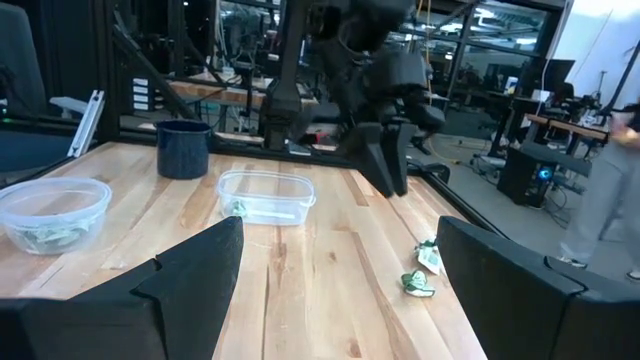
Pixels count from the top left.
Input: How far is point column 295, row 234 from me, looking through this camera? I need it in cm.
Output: 46.5 centimeters.
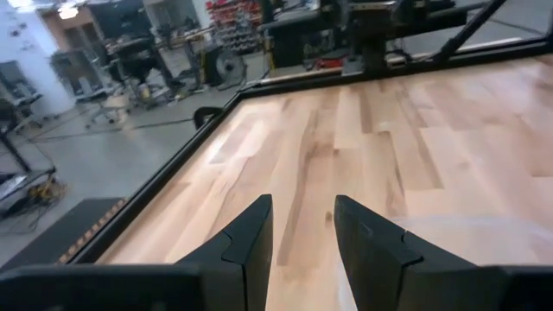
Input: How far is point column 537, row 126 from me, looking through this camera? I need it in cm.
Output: 36.3 centimeters.
